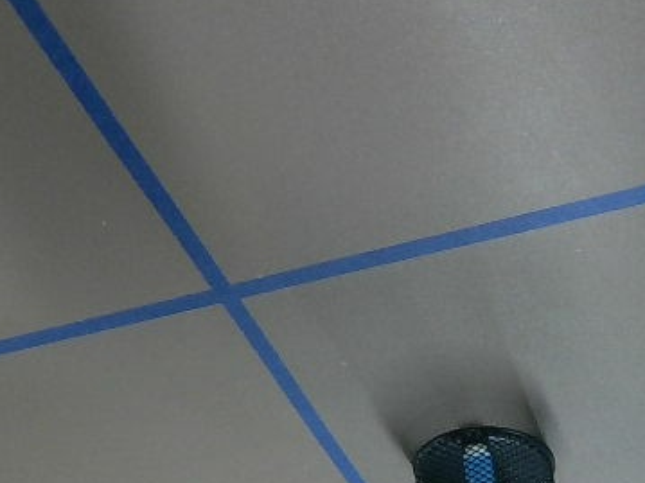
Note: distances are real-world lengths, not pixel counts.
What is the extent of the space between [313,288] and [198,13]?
14.9 centimetres

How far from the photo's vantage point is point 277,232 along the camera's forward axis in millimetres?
380

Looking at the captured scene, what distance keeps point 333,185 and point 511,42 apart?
3.92 inches

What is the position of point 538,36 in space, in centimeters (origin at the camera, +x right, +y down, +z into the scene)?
(8.0, -7.6, 30.0)

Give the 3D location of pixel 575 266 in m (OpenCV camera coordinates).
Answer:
(0.117, 0.012, 0.377)

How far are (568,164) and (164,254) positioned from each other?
189 mm

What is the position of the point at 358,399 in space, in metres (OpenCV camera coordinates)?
(0.020, 0.086, 0.459)

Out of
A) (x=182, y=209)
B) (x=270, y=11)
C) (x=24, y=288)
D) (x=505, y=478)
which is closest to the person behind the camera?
(x=270, y=11)

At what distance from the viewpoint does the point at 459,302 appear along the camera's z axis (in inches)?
15.77

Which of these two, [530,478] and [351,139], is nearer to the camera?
[351,139]

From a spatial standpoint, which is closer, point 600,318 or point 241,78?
point 241,78

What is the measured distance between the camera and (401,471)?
0.503 metres

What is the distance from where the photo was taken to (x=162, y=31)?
0.315 meters

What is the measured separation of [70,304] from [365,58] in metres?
0.206

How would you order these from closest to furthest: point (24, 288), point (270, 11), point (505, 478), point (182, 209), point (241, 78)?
point (270, 11) → point (241, 78) → point (182, 209) → point (24, 288) → point (505, 478)

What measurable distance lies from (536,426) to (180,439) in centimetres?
20.5

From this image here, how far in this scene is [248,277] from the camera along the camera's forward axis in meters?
0.401

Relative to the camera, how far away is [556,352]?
41.9 centimetres

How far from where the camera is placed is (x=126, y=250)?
0.396 metres

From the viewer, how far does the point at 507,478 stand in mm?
460

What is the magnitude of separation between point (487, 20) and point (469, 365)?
19.8 centimetres

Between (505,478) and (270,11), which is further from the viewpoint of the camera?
(505,478)

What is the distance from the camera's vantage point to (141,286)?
41.2 centimetres
